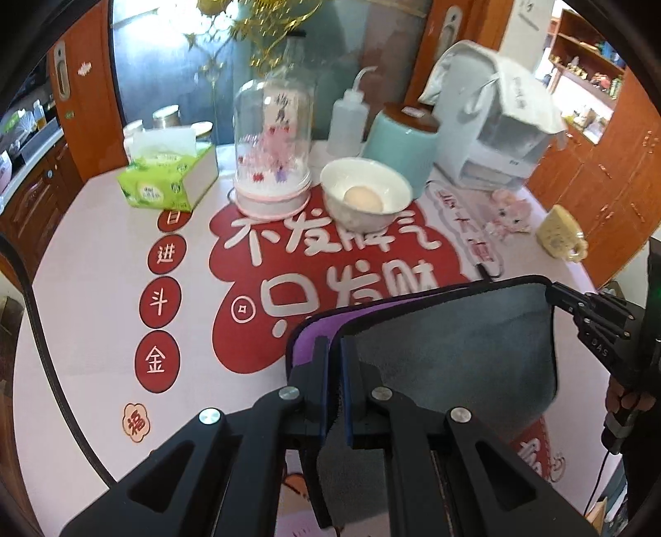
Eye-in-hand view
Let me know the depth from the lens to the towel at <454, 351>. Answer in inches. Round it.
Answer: 8 in
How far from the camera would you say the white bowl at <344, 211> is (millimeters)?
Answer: 273 mm
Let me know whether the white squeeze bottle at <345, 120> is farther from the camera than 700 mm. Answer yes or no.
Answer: No
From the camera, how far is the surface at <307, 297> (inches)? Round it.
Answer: 10 in
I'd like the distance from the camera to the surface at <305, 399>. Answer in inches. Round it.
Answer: 3 in
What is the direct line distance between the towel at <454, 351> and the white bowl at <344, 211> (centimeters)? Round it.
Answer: 18 cm
